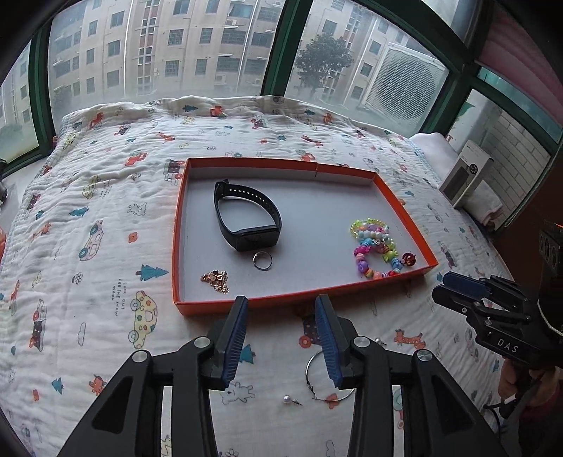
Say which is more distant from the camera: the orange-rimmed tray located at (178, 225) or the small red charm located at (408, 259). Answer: The small red charm
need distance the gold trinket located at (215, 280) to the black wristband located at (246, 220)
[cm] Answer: 8.1 cm
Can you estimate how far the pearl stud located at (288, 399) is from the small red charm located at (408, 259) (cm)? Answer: 22.0 cm
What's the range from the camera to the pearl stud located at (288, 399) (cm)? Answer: 13.6 cm
